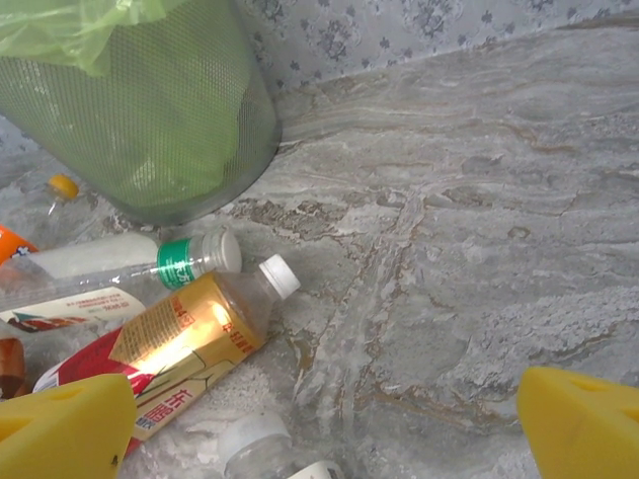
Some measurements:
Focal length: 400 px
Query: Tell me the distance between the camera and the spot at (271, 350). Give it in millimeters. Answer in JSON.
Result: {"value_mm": 289}
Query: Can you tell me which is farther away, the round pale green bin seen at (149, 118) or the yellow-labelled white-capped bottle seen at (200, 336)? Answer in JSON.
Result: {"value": "round pale green bin"}
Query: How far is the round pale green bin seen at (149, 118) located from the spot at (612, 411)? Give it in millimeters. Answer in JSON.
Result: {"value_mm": 329}
